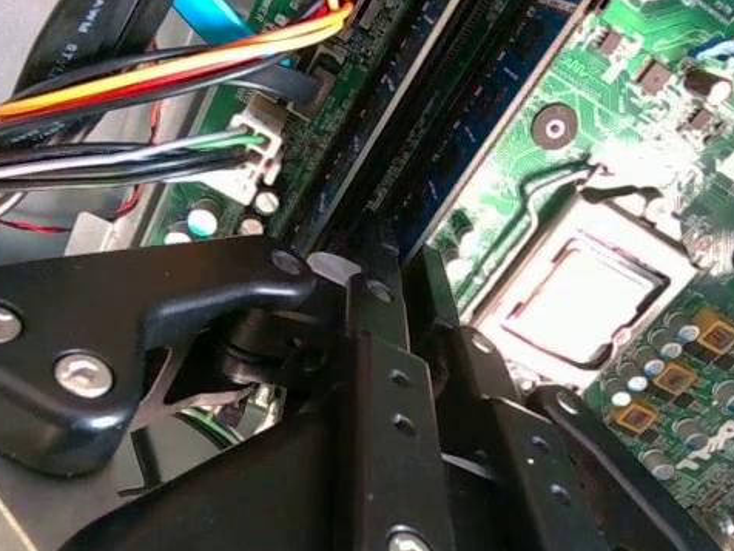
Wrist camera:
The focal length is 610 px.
The point at 629,199 vs the point at 674,443, which is nearer the lens?
the point at 629,199
What distance is the point at 392,96 from the camera at? (in centimeters)
12.7 centimeters
The point at 224,466 to the point at 238,338, how far? (in centimeters)
3.8 centimeters
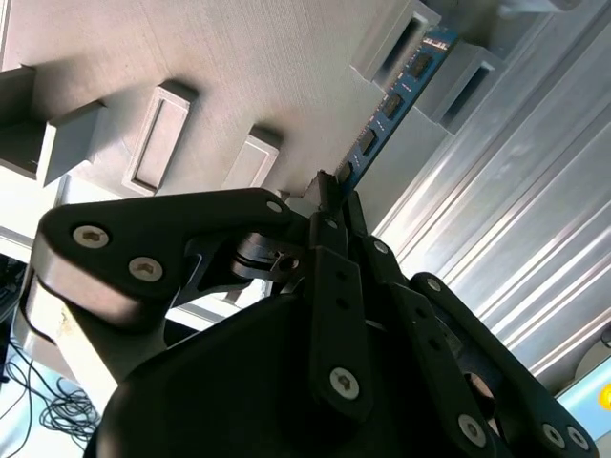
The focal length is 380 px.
The point at 538,32 vs the point at 454,361, which is nearer the lens?
the point at 454,361
What distance is the point at 115,317 from the camera at? (in centimeters)
7.1 centimeters
The point at 25,310 to the point at 124,231, how far? (in centimeters)
2.9 centimeters
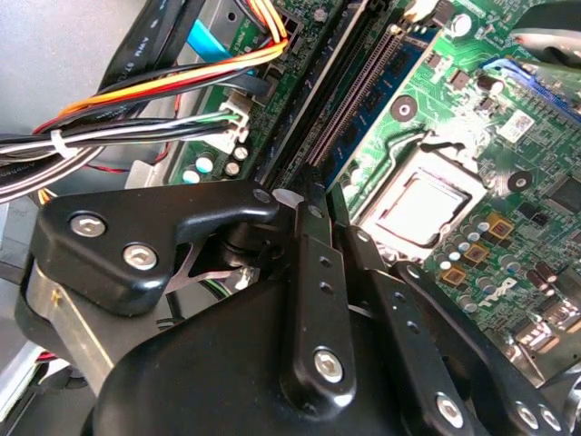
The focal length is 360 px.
The point at 89,123 vs the point at 546,133, which is nearer the lens?
the point at 89,123
What distance is the point at 428,272 from the camera at? (in centimeters)
20.8 centimeters
The point at 119,185 to the point at 205,362, how far? (in centimeters)
15.8 centimeters
